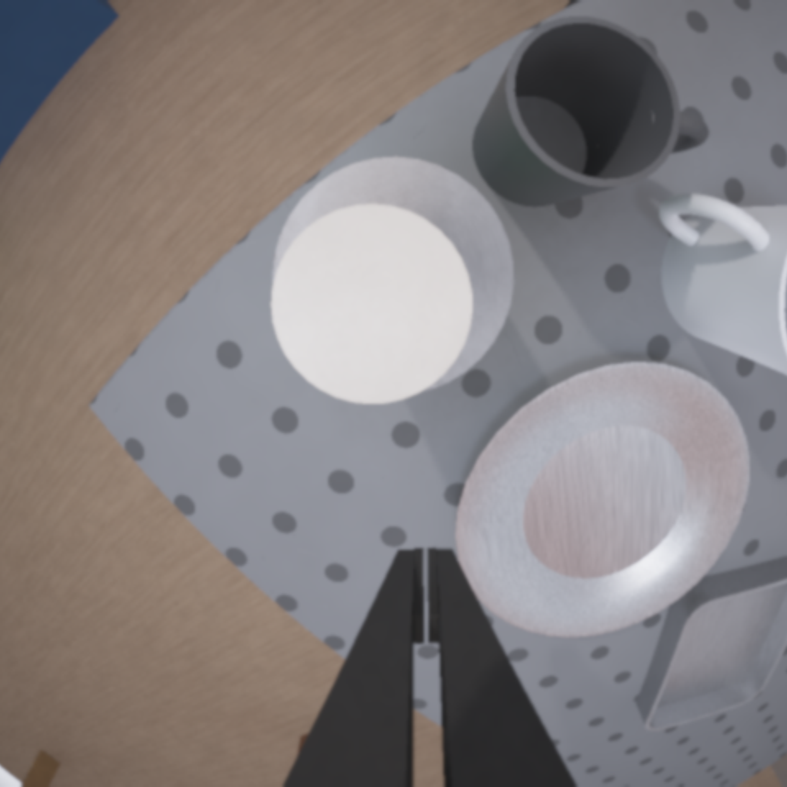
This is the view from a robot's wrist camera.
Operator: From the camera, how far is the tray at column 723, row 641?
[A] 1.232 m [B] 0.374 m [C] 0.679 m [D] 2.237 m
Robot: B
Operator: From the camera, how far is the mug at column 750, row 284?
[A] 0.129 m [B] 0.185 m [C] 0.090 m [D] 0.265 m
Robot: B
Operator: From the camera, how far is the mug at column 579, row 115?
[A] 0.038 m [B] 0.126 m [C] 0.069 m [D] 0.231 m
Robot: D
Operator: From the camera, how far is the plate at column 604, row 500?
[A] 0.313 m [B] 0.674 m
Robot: A
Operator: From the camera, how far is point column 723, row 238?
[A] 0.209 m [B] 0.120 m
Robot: A
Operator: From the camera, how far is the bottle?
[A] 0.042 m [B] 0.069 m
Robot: B
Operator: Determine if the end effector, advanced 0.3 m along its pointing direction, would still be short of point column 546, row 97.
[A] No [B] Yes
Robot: A
